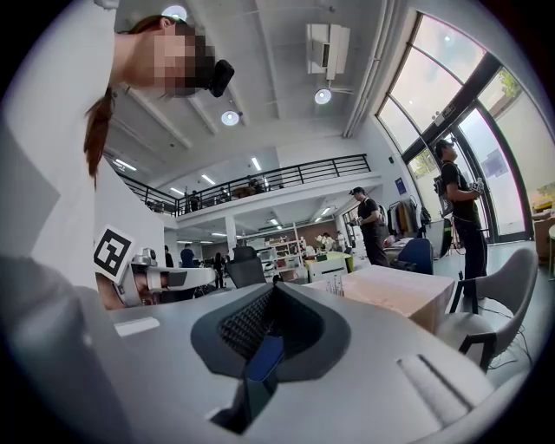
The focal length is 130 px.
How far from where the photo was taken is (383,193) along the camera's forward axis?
12.082 ft

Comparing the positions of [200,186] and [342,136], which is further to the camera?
[200,186]

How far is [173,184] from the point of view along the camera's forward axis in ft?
20.438

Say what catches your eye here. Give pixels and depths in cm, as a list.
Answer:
- holder [335, 285]: 57.8 cm

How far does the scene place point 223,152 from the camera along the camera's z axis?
192.74 inches

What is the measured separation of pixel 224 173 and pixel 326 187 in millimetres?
5366

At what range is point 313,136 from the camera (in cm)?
456.6

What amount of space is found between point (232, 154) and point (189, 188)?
4267mm

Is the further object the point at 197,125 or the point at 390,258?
the point at 197,125

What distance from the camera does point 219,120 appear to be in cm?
428.8

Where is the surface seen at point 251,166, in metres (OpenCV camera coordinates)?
(-1.351, -2.792, 6.576)

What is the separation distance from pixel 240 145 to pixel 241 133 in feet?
1.954

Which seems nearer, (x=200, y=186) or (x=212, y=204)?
(x=212, y=204)

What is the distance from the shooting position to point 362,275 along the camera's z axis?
0.804 meters

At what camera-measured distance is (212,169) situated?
240.07 inches

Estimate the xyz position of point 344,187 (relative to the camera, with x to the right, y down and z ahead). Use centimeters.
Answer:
(217.2, -102.0, 384.1)

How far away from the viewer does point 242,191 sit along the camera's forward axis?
4.701 m

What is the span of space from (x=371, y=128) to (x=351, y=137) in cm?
117.3
